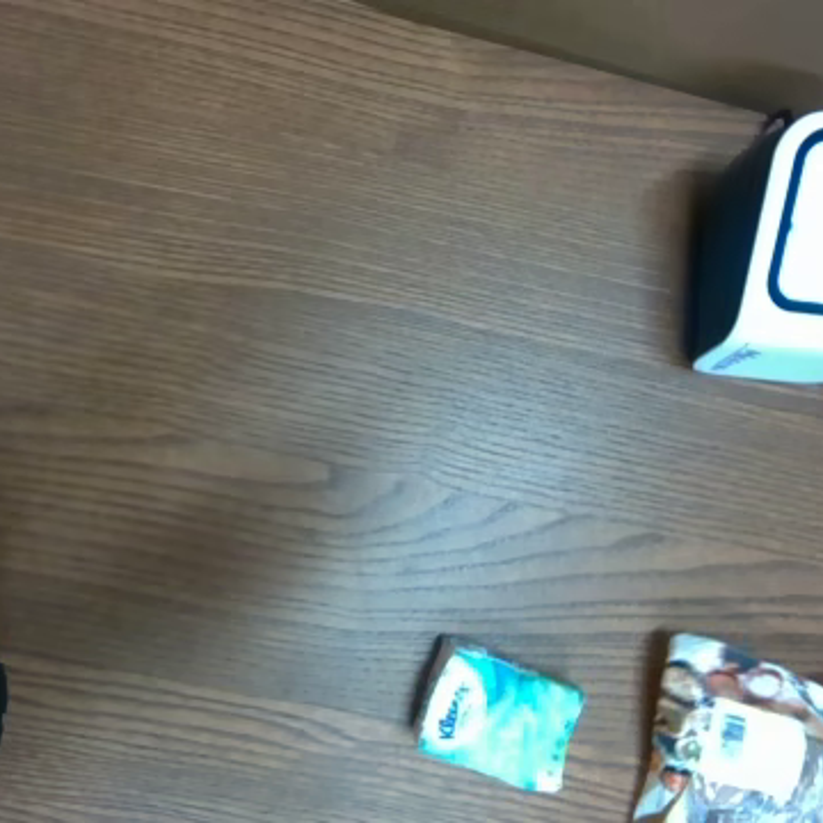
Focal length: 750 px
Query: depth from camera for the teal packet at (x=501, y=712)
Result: The camera is 37 centimeters from the teal packet at (x=501, y=712).
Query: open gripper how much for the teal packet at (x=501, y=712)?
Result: Something like 7 centimeters.
